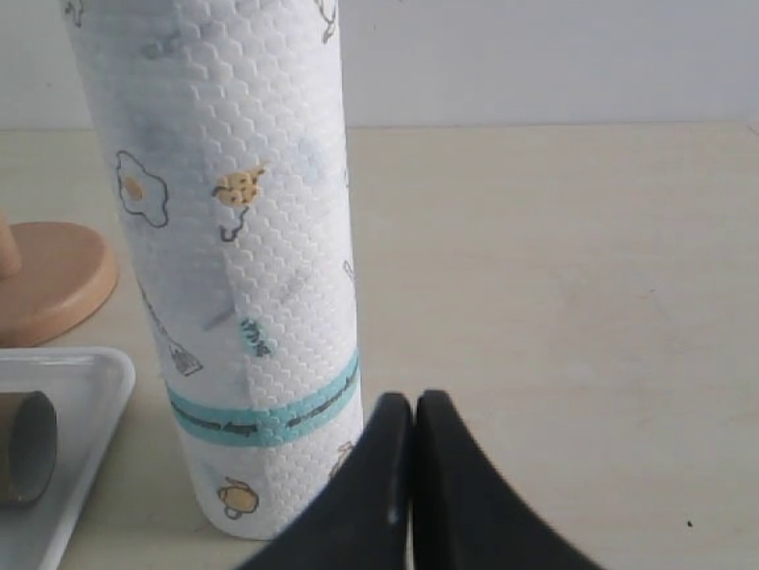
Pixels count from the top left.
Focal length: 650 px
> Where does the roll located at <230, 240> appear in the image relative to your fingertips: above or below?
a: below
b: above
b
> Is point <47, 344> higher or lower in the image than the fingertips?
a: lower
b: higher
b
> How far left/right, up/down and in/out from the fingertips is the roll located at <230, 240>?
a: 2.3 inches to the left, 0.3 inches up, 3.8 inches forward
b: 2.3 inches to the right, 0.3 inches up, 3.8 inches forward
a
